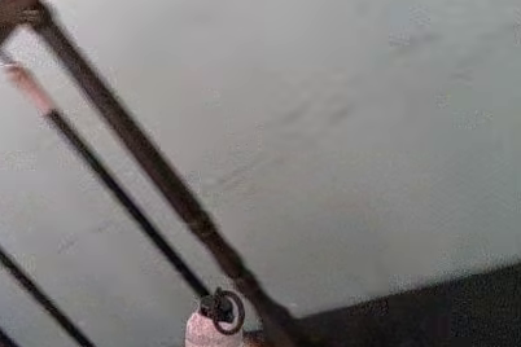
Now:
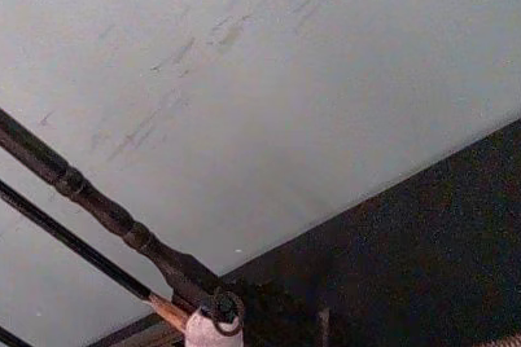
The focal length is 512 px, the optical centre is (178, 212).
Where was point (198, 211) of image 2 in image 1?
[268, 260]
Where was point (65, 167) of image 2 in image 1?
[199, 210]
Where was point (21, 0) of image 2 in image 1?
[157, 43]
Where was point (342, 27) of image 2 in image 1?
[451, 123]
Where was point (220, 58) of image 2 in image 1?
[328, 128]
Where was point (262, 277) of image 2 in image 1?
[318, 335]
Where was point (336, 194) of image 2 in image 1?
[406, 272]
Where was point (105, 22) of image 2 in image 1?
[229, 76]
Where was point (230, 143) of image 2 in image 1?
[316, 204]
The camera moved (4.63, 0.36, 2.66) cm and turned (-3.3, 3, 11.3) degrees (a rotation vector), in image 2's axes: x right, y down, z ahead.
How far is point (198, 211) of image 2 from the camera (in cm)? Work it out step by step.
Match in image 1: (268, 260)
Lens distortion: small
Corrected for the turn = (268, 260) rotated by (3.3, -3, -11.3) degrees = (245, 215)
Disparity in x = 245 - 198 = 47 px
Pixels from centre = 245 - 178 = 67 px
Depth = (focal length * move right - pixels from centre * move ahead) / disparity = (512 * 4.63 - 67 * 2.66) / 47 = (2370.56 - 178.22) / 47 = 2192.34 / 47 = 46.6 cm
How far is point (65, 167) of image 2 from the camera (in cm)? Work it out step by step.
Match in image 1: (199, 210)
Lens distortion: small
Corrected for the turn = (199, 210) rotated by (3.3, -3, -11.3) degrees = (169, 179)
Disparity in x = 169 - 65 = 104 px
Pixels from centre = 169 - 178 = -9 px
Depth = (focal length * move right - pixels from centre * move ahead) / disparity = (512 * 4.63 - (-9) * 2.66) / 104 = (2370.56 - (-23.94)) / 104 = 2394.5 / 104 = 23.0 cm
